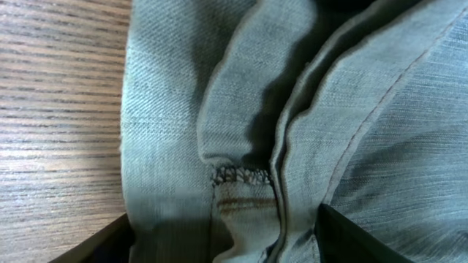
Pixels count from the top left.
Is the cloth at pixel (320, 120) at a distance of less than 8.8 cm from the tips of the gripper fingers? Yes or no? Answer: yes
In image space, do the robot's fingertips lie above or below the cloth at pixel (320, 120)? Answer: below
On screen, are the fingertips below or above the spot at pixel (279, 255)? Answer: above
